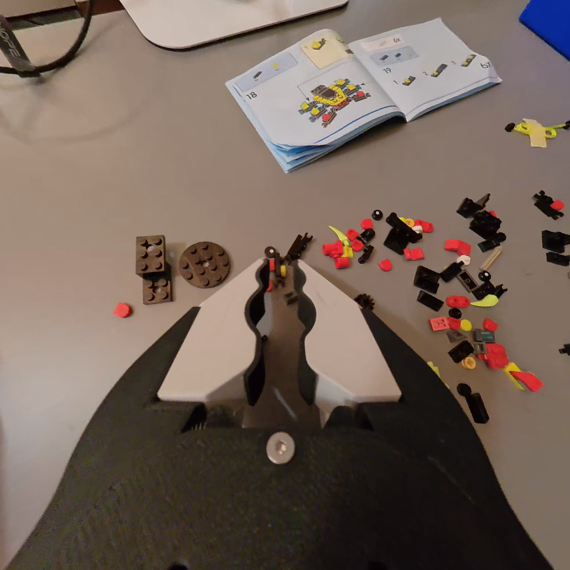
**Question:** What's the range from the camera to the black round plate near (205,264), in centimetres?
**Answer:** 15.8 centimetres

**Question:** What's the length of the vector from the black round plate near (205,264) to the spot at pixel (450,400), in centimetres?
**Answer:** 14.2 centimetres

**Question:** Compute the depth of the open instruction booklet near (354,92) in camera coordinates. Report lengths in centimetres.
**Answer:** 19.3 centimetres

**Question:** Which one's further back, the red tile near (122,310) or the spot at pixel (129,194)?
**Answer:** the spot at pixel (129,194)

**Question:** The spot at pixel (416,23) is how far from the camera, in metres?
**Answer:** 0.262 metres

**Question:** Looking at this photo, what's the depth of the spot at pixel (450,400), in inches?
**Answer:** 2.5 inches

